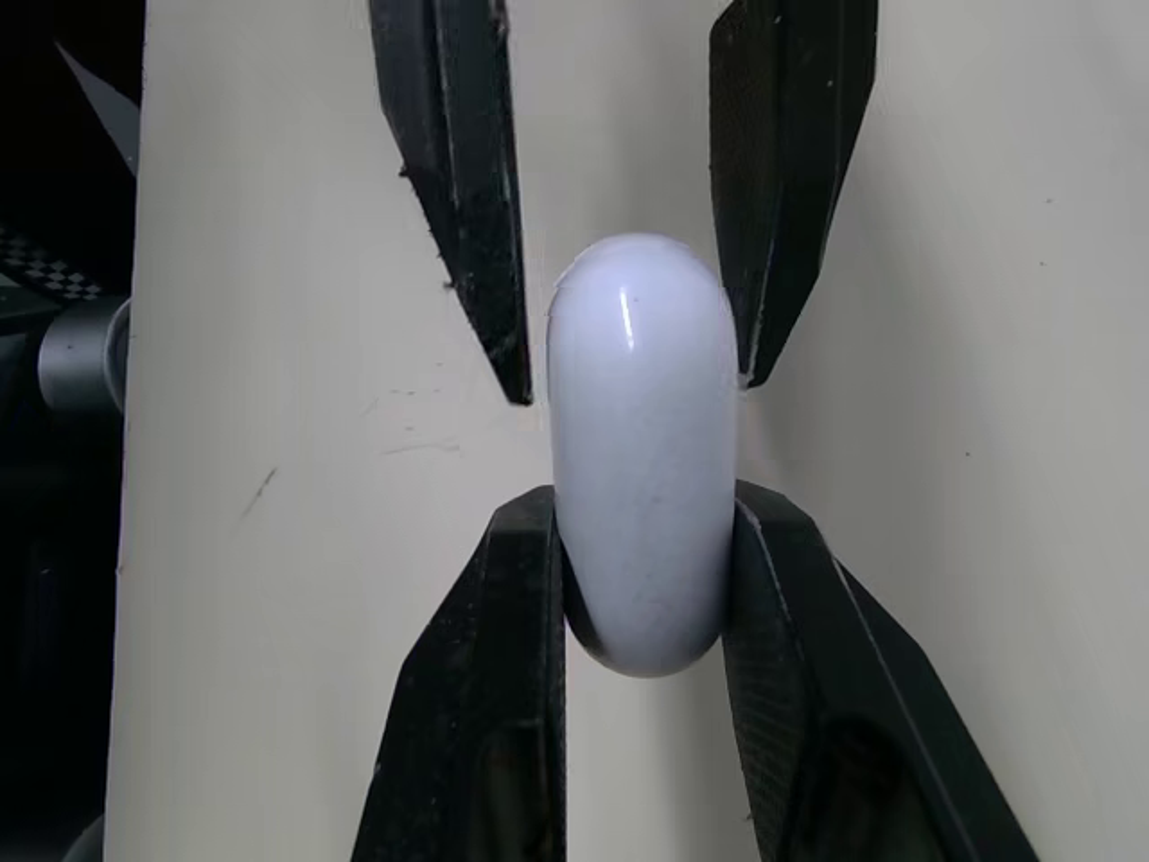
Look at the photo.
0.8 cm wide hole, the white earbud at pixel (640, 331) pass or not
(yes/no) no
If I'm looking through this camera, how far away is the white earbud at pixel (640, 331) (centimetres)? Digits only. 6.9
